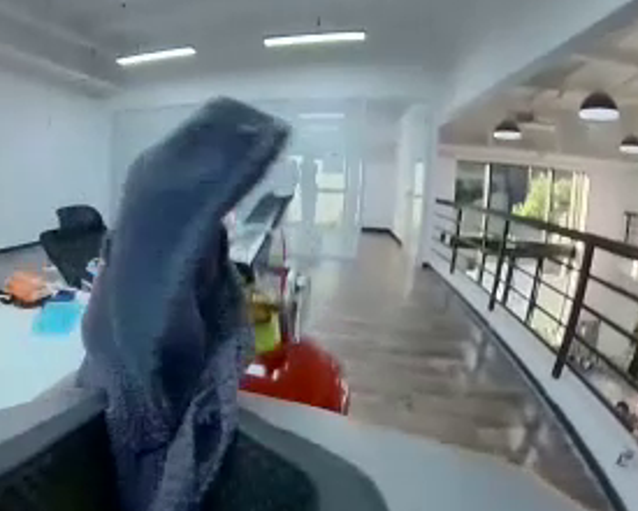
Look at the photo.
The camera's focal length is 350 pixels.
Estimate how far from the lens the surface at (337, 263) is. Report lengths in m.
5.2 m
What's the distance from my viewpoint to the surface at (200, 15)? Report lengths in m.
4.3 m
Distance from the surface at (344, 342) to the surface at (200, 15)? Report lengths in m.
4.8 m
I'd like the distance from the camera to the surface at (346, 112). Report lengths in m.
5.2 m
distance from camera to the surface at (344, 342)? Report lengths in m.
2.9 m
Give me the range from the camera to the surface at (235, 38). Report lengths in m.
4.9 m
